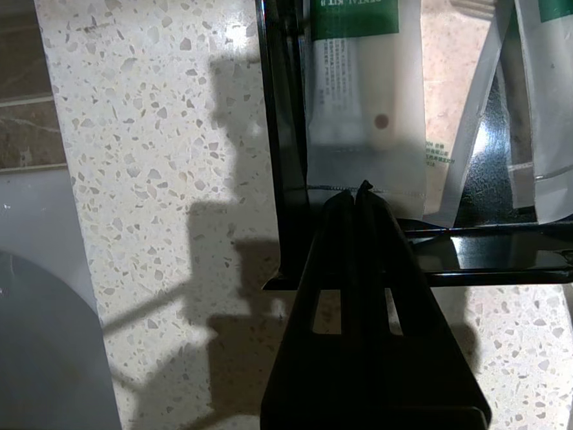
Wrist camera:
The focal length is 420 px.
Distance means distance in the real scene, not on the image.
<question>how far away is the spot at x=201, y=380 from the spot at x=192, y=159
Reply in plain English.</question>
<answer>About 10.2 centimetres, straight-line.</answer>
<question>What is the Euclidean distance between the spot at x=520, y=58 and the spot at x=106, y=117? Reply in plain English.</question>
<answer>It comes to 16.2 centimetres.</answer>
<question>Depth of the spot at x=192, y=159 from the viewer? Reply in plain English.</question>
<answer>Somewhere near 18.0 centimetres.</answer>
